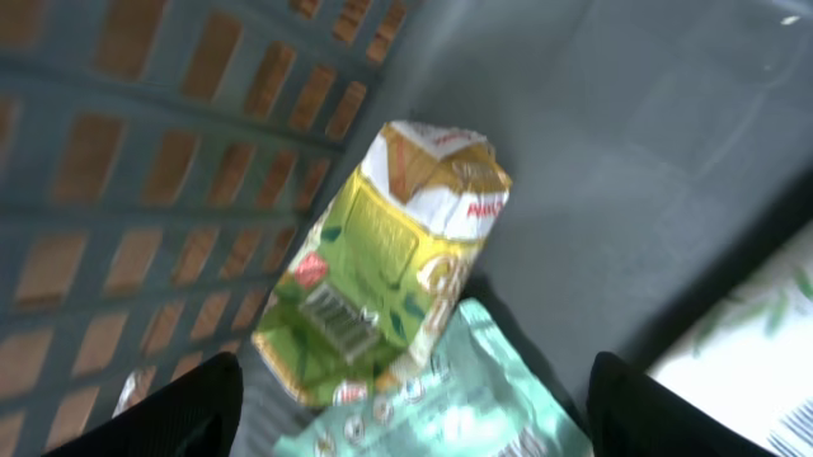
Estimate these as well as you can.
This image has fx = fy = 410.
finger alignment to the teal packet at column 475, row 408	right 3.0 cm and down 7.5 cm
depth reading for the teal packet at column 475, row 408	17.8 cm
